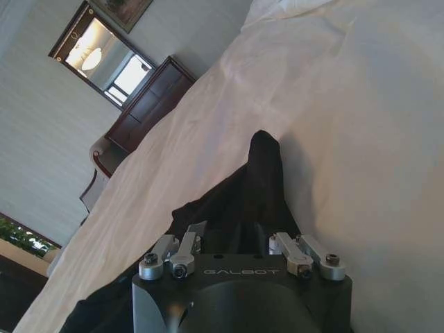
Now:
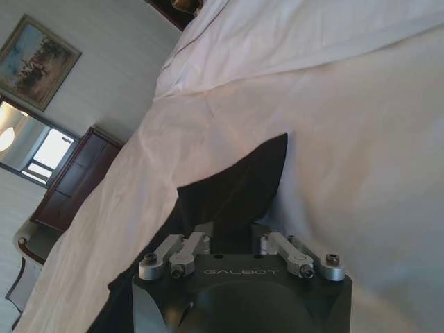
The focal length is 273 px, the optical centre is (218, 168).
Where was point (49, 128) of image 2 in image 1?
[132, 53]
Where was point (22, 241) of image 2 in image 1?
[96, 153]
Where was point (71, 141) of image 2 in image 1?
[149, 68]
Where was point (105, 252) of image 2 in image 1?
[171, 176]
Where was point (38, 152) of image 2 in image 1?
[120, 76]
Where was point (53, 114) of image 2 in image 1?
[137, 38]
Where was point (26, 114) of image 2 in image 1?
[113, 35]
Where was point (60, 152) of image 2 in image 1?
[136, 80]
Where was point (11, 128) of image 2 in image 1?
[99, 49]
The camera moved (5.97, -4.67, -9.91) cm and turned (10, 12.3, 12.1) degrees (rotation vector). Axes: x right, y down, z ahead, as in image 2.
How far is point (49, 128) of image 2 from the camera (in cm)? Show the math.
Match in image 1: (132, 53)
Lens distortion: small
With the camera's turn undone = (132, 53) rotated by (-10, -12.3, -12.1) degrees = (50, 124)
Parallax in y = 124 - 128 = -4 px, too small to triangulate
Estimated depth ≈ 300.7 cm
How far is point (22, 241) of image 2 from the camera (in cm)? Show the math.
Match in image 1: (96, 153)
Lens distortion: small
With the camera's turn undone = (96, 153) rotated by (-10, -12.3, -12.1) degrees = (19, 239)
Parallax in x = 19 - 22 = -3 px, too small to triangulate
Estimated depth ≈ 253.2 cm
